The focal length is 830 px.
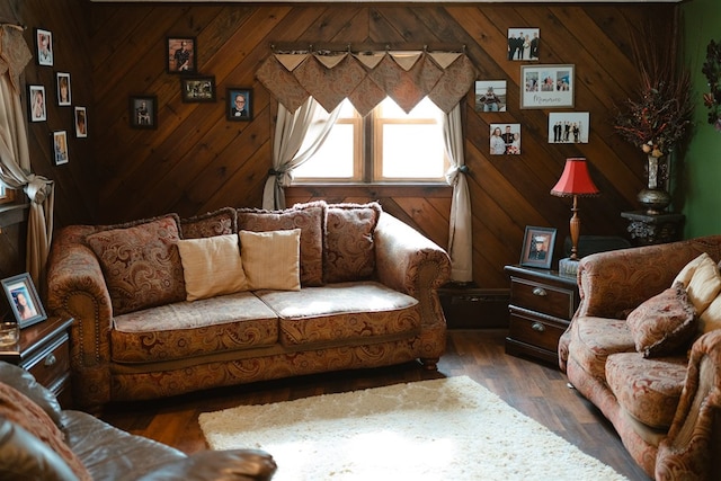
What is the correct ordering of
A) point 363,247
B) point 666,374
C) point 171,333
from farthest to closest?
point 363,247 → point 171,333 → point 666,374

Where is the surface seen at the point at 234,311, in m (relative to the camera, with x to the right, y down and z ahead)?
(-0.67, 0.38, 4.43)

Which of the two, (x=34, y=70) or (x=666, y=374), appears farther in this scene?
(x=34, y=70)

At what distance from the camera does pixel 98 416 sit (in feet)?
13.6

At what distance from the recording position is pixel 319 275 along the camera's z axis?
5082mm

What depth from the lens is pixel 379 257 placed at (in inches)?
203

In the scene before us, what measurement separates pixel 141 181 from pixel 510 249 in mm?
2536

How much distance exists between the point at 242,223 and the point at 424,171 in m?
1.38

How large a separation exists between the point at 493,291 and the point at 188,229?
214 cm

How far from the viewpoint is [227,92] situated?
18.0 ft

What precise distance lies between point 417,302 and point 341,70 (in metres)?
1.73

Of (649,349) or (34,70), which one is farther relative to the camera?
(34,70)

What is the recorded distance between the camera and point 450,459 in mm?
3609

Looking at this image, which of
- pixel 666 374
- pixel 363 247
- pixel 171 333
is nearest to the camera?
pixel 666 374

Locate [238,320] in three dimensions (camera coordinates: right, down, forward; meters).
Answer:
(-0.63, 0.42, 4.33)

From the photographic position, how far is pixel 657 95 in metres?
5.16

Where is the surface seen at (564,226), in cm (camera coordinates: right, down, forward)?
(140, -9, 571)

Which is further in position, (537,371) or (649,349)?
(537,371)

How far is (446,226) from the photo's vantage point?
5.72 m

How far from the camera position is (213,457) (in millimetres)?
1974

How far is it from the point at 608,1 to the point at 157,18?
2.92m

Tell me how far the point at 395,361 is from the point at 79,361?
5.53 feet

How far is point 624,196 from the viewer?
5.67 metres
